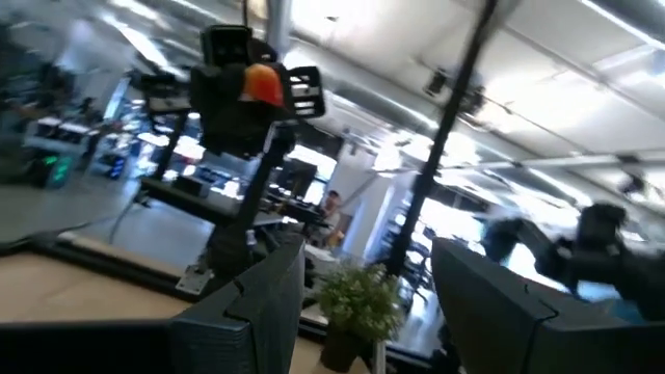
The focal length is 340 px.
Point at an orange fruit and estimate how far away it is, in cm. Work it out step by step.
Pixel: (262, 83)
Edges: (244, 78), (282, 89)
Apparent size = √((282 - 244)² + (89 - 78)²) = 40 px
Physical size ≈ 3.2 cm
Distance = focal length · physical size / apparent size = 340 · 3.2 / 40 = 27.2 cm
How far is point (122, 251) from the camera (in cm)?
80.0
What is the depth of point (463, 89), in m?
0.778
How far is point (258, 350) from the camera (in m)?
0.063
